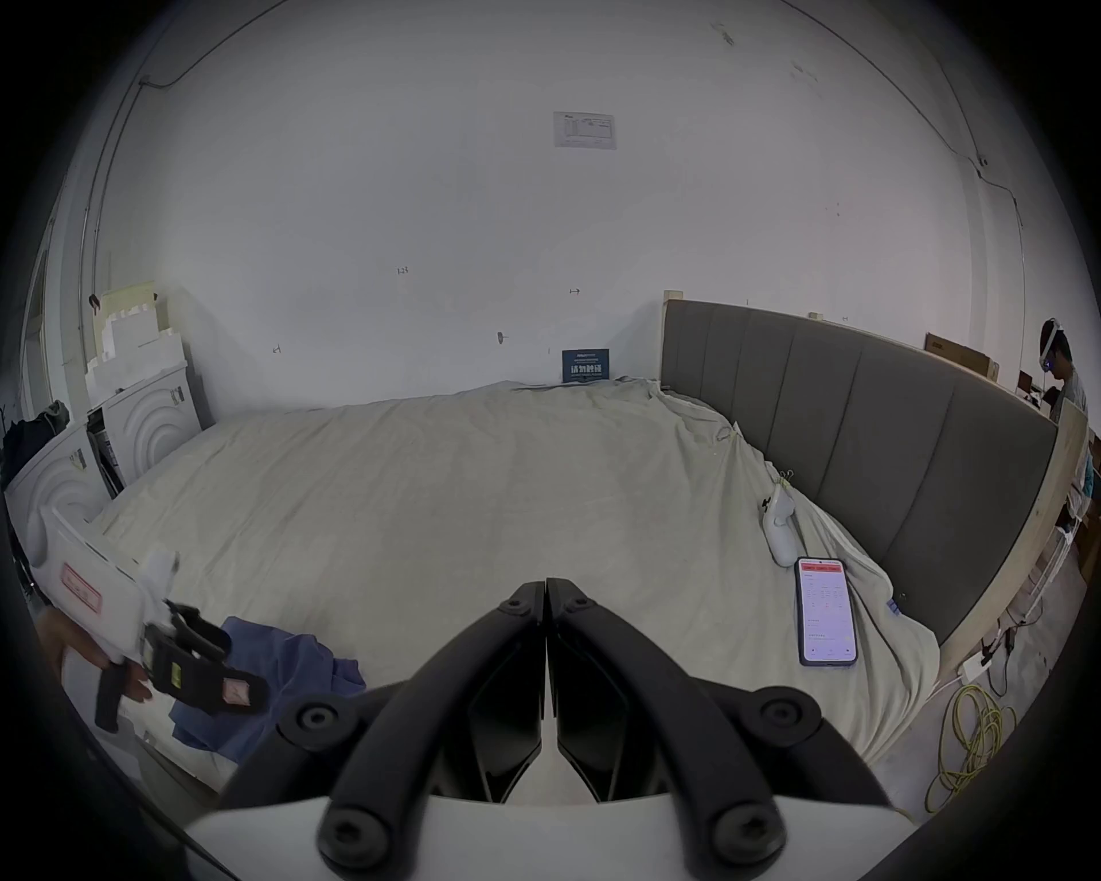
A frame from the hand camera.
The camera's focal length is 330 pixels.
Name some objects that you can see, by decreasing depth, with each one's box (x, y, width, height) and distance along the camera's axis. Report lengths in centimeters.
- dark blue sign: [562, 349, 48, 34]; 119.1 cm
- white handheld device: [762, 482, 41, 86]; 35.9 cm

